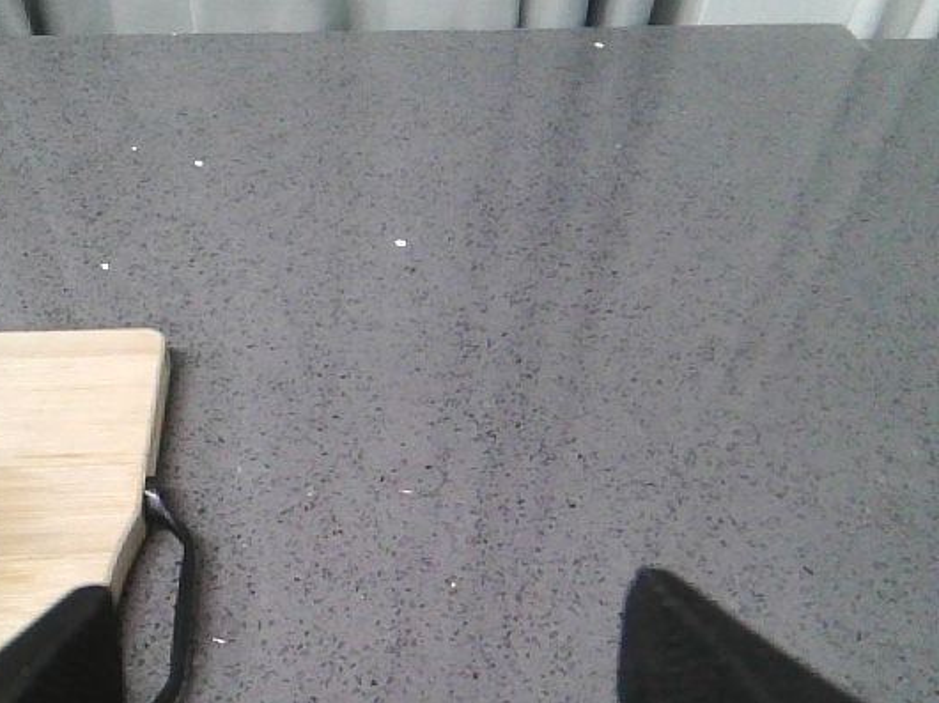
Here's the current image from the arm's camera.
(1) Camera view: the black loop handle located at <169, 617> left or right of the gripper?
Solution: Left, as far as I can tell.
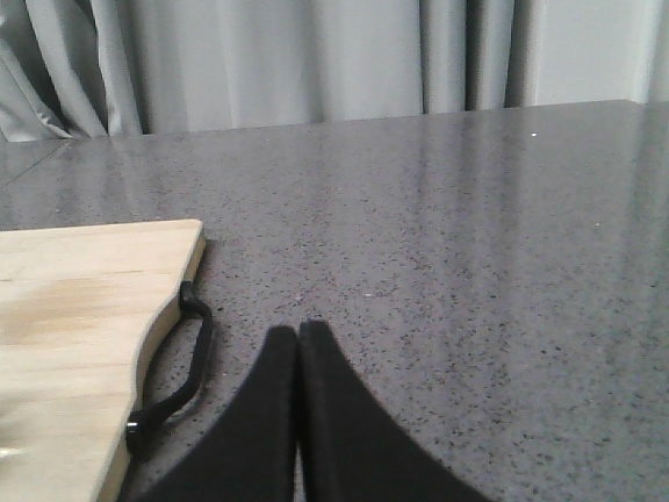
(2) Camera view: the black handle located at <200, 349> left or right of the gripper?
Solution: Left, as far as I can tell.
